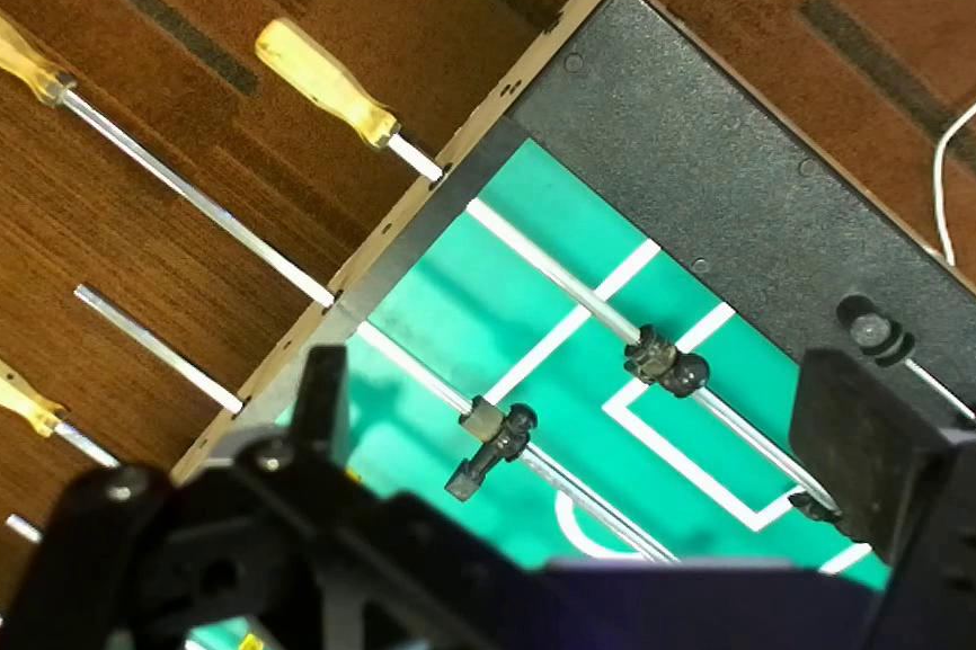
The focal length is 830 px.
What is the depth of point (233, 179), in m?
1.601
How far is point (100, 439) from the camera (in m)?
1.920
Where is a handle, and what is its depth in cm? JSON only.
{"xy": [303, 64], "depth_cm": 61.9}
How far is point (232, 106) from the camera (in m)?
1.541
